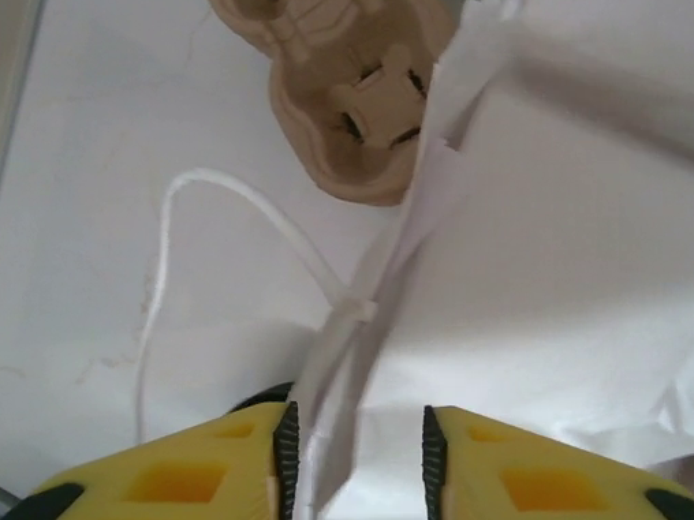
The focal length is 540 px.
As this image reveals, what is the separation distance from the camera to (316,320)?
0.38 m

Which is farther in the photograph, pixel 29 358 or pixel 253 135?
pixel 29 358

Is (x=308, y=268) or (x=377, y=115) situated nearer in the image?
(x=377, y=115)

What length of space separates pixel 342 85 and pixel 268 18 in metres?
0.06

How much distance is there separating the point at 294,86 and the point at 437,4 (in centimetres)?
8.8

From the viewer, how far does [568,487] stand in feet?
0.23

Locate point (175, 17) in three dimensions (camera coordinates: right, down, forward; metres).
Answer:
(-0.144, -0.205, 0.444)

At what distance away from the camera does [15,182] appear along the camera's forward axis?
500 millimetres

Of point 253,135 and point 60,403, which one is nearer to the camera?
point 253,135

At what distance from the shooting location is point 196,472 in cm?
7.3

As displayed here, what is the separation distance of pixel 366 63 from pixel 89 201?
0.29 metres

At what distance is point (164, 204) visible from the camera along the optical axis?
0.44 meters

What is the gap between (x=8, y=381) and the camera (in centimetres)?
48.9

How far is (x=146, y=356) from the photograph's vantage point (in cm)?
43.5

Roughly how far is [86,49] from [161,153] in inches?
5.36

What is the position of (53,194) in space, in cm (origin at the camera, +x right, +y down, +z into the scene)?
(-26.4, -5.9, 48.1)

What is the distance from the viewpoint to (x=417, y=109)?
1.010ft
